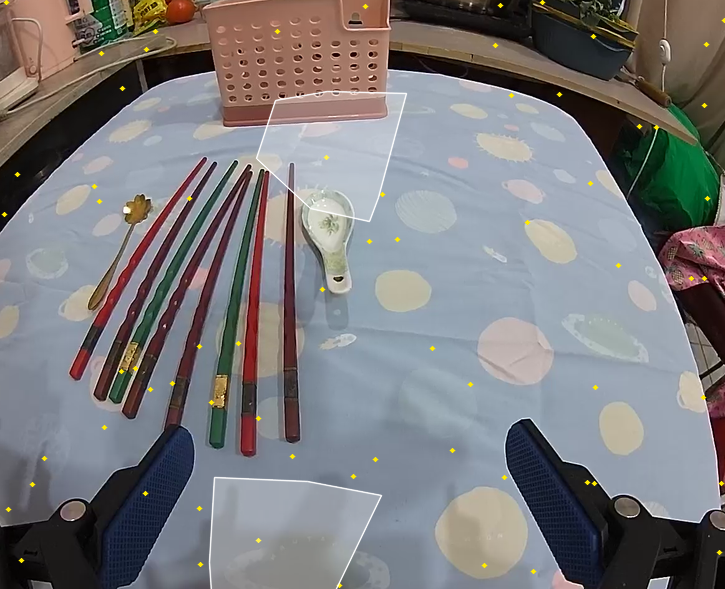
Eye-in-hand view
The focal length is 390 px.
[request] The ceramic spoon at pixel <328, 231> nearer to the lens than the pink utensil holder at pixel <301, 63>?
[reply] Yes.
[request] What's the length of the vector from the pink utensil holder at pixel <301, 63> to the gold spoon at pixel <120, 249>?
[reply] 9.7 inches.
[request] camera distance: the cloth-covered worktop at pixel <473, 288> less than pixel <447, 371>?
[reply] No.
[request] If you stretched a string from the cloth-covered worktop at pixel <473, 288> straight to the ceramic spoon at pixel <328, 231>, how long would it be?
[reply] 4.3 inches.
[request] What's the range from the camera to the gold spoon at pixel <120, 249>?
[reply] 10.4 inches.
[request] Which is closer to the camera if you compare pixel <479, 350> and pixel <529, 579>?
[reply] Pixel <529, 579>.
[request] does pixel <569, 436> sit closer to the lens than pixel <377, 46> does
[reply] Yes.
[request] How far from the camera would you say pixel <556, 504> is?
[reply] 2.9 inches.
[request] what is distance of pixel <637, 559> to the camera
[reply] 1.8 inches.
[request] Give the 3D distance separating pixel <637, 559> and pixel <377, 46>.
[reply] 16.4 inches.
